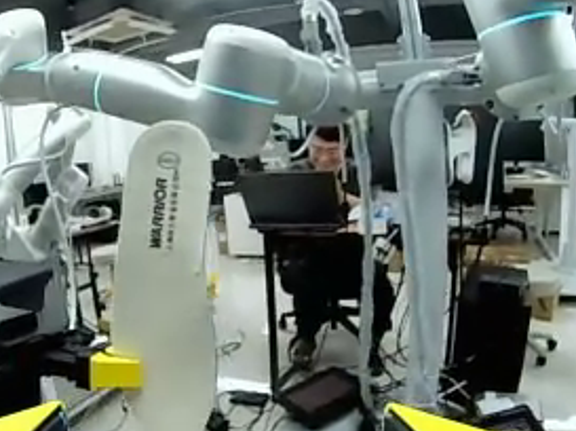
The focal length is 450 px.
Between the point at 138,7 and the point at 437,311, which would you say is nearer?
the point at 437,311

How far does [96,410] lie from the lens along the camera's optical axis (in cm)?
174.7

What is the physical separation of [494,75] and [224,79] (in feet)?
1.118

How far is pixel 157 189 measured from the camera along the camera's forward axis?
1.018 feet

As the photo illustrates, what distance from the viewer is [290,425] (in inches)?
45.09

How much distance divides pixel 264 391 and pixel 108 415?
0.725 metres

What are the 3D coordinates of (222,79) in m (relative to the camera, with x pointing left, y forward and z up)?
(0.083, 0.569, 0.182)

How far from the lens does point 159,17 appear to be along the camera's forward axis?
5.178 metres

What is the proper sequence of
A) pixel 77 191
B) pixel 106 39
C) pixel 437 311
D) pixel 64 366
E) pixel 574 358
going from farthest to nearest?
pixel 106 39
pixel 574 358
pixel 77 191
pixel 437 311
pixel 64 366

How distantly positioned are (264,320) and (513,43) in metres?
2.616

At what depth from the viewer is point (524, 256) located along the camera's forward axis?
363.7cm

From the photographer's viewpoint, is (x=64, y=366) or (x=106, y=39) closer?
(x=64, y=366)

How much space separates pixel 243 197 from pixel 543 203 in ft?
13.563

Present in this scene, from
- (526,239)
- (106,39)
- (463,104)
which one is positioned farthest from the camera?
(106,39)

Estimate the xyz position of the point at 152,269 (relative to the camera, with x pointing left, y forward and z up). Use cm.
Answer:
(9.8, 31.2, -3.9)

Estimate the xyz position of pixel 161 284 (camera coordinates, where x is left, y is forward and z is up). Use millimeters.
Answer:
(91, 311, -49)

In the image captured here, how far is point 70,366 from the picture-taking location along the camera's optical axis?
29.3 cm

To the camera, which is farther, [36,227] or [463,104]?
[36,227]

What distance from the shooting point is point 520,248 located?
12.857ft

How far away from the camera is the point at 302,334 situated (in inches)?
78.69

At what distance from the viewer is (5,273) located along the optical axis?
1.282 m

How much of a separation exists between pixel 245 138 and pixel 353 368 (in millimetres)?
1013

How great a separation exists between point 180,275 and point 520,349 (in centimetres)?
131.1
